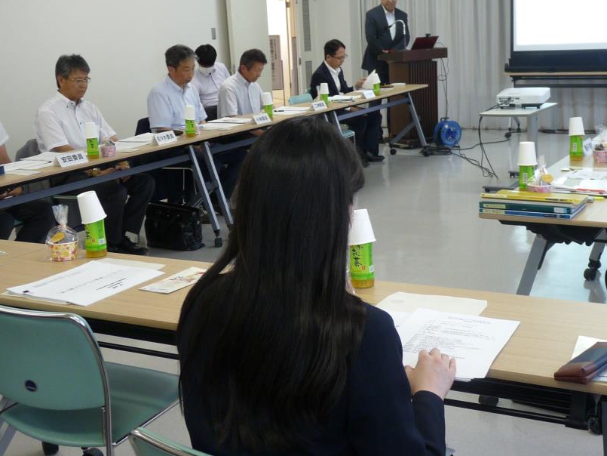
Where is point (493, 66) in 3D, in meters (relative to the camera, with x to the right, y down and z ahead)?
(2.40, -2.04, 9.85)

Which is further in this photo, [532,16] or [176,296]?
[532,16]

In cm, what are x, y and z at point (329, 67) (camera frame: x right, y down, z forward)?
(26, -155, 766)

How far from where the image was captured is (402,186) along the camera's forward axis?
6.81 meters

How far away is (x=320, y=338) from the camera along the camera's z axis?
116 centimetres

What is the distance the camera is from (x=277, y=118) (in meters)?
6.28

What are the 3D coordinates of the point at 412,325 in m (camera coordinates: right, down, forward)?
(0.26, 0.23, 1.87)

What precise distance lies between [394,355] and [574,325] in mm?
786

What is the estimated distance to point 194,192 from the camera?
5784mm

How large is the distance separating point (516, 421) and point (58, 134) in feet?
10.9

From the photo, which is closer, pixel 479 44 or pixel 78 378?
pixel 78 378

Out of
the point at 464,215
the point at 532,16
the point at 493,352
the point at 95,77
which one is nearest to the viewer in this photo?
the point at 493,352

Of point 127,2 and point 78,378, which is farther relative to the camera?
point 127,2

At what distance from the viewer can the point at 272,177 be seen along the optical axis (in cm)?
118

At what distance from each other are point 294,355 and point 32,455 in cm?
193

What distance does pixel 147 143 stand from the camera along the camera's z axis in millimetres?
5137

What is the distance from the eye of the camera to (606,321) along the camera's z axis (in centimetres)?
183

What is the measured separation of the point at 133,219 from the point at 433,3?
6220mm

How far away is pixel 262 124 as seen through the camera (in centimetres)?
595

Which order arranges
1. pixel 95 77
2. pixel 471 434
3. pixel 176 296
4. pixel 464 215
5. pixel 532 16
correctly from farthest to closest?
pixel 532 16
pixel 95 77
pixel 464 215
pixel 471 434
pixel 176 296

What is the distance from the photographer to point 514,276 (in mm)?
4347

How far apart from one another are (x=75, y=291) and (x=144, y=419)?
0.46 m

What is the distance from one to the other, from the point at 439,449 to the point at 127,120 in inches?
276
